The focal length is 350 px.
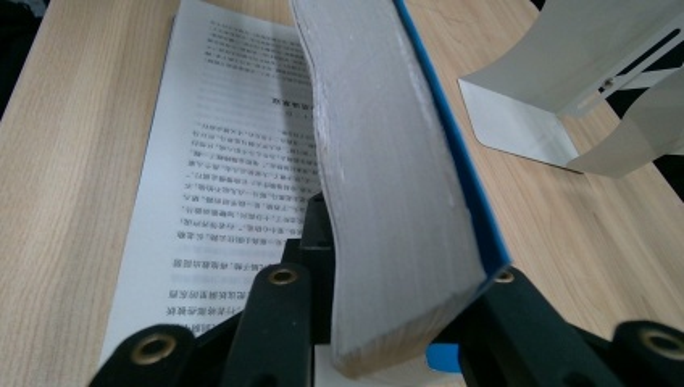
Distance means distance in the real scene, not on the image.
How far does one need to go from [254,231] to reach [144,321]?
0.203 ft

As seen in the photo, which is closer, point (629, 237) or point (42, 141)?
point (42, 141)

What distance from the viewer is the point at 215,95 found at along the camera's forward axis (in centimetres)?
21.9

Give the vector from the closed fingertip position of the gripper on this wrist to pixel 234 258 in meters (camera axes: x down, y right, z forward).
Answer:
(0.025, -0.060, 0.057)

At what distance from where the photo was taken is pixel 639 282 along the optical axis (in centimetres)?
28.4

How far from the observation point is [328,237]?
0.090m

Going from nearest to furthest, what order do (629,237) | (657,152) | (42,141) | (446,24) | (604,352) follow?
(604,352), (42,141), (657,152), (629,237), (446,24)

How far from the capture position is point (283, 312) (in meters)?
0.063

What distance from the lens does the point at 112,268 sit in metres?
0.147

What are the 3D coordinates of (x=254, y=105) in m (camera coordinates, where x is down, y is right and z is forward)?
(-0.057, -0.057, 0.228)

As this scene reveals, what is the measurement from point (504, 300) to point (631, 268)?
12.29 inches

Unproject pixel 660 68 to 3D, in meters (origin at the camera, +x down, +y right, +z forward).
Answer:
(-0.111, 0.284, 0.311)

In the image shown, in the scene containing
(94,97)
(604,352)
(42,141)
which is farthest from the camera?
(94,97)

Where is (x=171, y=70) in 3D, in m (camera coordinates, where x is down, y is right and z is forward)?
(-0.076, -0.105, 0.216)

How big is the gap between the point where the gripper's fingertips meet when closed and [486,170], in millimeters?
206

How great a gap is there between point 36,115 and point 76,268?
0.084m

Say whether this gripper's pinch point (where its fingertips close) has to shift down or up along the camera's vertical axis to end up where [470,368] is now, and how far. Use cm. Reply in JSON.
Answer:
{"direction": "down", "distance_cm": 3.0}

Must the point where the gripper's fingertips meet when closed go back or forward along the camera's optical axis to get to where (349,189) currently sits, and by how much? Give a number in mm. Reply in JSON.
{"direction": "back", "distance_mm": 25}

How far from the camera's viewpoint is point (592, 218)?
309 mm

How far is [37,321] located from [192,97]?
0.445ft

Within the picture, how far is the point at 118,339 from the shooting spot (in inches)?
5.32

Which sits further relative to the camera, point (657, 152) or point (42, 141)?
point (657, 152)

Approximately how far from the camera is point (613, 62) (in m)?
0.334

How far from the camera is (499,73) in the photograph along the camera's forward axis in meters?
0.341

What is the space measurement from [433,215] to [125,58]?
0.216 m

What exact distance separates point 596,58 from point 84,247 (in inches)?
16.69
